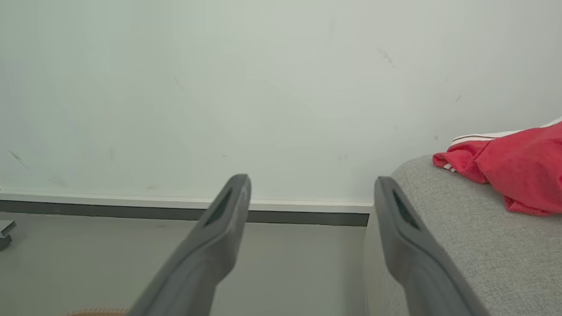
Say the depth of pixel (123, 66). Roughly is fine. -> around 69 cm
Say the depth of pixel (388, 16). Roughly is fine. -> around 57 cm
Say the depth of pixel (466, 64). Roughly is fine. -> around 58 cm
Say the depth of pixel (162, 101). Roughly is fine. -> around 72 cm
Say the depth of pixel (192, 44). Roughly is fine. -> around 65 cm
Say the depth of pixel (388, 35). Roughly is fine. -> around 58 cm
